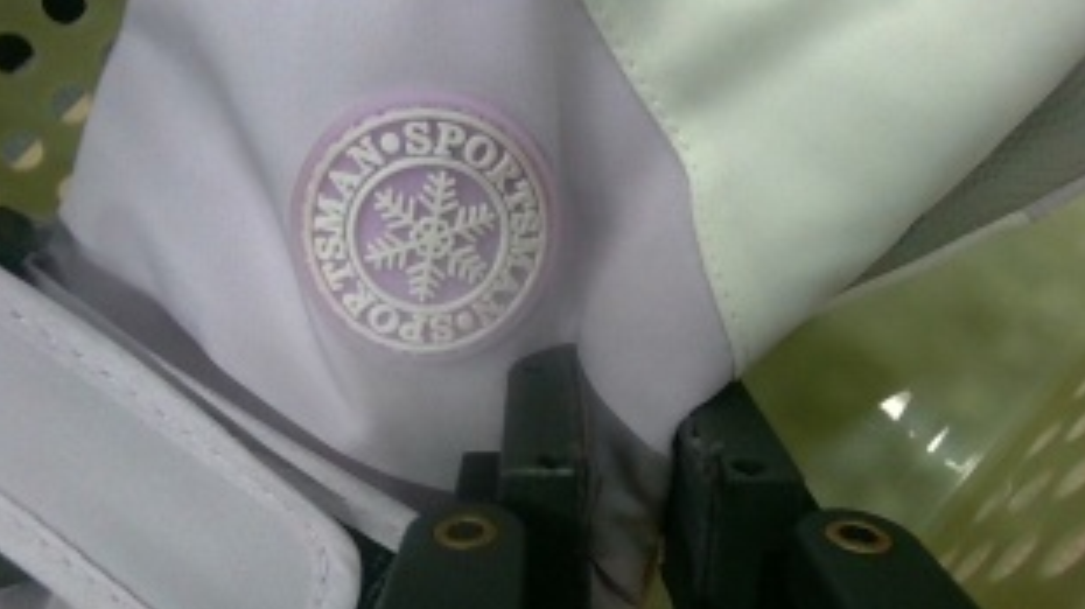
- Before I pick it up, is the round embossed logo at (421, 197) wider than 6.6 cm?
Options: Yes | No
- No
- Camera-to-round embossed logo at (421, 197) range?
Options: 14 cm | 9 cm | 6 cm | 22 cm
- 9 cm
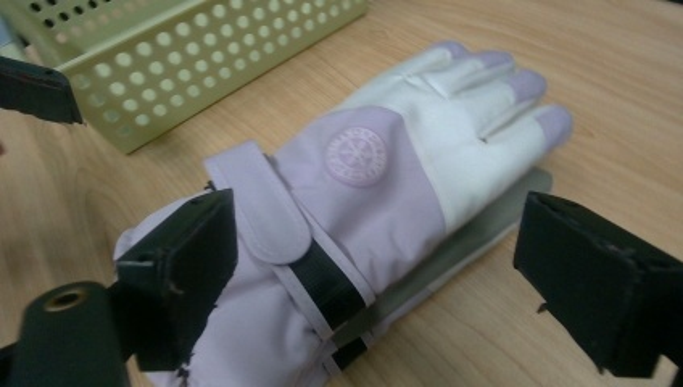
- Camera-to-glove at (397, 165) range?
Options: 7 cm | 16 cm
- 16 cm
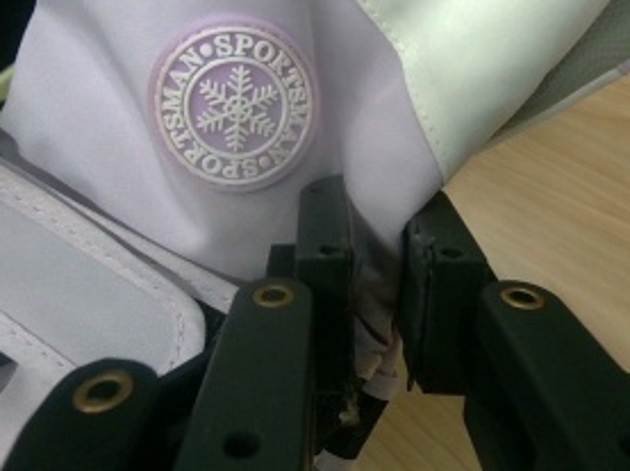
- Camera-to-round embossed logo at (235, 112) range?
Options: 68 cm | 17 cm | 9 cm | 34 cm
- 9 cm
